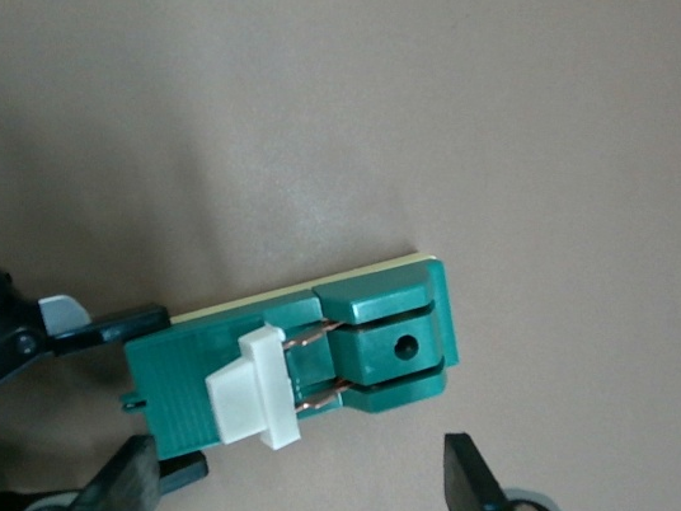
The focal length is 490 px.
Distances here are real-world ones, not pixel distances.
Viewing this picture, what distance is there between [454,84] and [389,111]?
0.03 meters

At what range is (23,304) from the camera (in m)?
0.15

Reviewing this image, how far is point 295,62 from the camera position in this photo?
0.634 feet

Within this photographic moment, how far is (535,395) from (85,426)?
0.652 feet

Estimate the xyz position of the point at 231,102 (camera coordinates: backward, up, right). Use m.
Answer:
(-0.188, 0.058, -0.041)

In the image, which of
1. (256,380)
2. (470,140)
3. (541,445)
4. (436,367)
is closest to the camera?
(256,380)

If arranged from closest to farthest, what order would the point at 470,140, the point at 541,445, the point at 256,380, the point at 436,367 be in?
the point at 256,380, the point at 436,367, the point at 470,140, the point at 541,445

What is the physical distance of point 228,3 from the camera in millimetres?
185

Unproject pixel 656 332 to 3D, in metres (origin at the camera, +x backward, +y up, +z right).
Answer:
(-0.251, -0.039, 0.162)

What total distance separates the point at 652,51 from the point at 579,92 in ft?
0.14

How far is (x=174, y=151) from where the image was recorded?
184 mm

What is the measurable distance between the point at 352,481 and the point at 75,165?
17.1 centimetres

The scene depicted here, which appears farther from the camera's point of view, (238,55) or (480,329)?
(480,329)

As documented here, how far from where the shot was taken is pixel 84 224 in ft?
0.58

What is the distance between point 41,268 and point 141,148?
57 mm

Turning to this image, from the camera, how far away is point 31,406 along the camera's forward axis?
0.583 ft

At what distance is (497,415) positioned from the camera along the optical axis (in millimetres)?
231

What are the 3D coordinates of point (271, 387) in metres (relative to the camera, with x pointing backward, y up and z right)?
(-0.151, -0.041, -0.021)

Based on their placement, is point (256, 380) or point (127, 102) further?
point (127, 102)

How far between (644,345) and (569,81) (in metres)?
0.14

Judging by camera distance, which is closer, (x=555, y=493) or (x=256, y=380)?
(x=256, y=380)

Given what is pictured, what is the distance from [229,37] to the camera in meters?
0.19

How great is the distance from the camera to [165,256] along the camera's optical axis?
18.6cm
